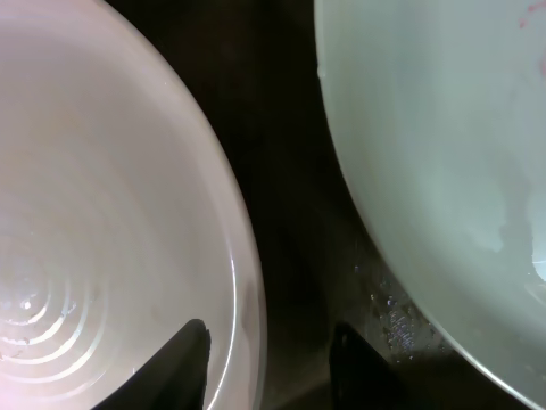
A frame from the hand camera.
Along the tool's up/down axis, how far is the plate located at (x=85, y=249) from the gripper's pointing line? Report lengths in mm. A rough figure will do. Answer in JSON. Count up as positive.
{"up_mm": 8}
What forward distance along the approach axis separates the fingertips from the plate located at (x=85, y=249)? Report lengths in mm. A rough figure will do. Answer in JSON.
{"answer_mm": 30}
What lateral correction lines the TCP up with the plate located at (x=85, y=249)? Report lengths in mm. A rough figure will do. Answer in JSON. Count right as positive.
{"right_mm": -58}
